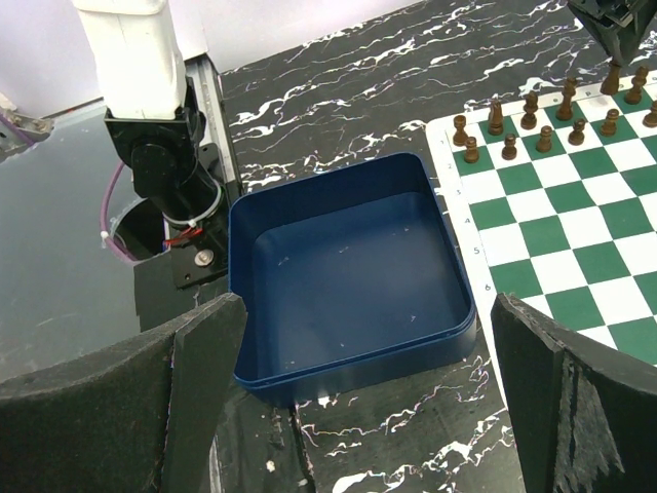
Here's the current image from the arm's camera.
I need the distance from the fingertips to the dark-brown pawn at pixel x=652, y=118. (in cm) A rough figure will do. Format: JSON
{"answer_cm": 43}
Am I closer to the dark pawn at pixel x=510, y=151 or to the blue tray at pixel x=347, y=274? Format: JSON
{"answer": "blue tray"}
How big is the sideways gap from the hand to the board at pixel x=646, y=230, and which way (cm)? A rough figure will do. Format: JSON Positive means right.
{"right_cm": 24}
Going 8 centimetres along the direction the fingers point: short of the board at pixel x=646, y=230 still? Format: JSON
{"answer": true}
